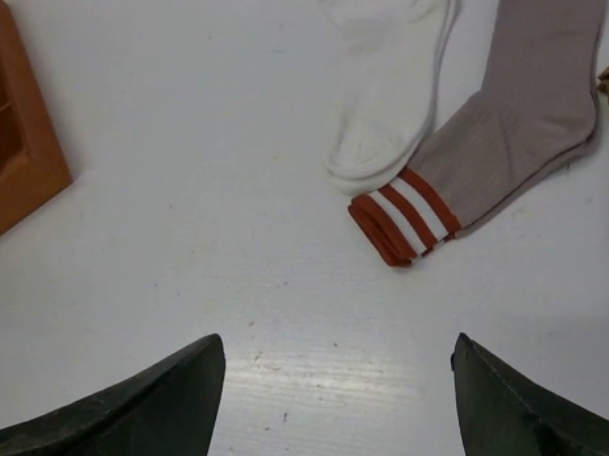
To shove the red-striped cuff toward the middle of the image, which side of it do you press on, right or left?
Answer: Right
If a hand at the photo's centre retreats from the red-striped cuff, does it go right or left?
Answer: Left
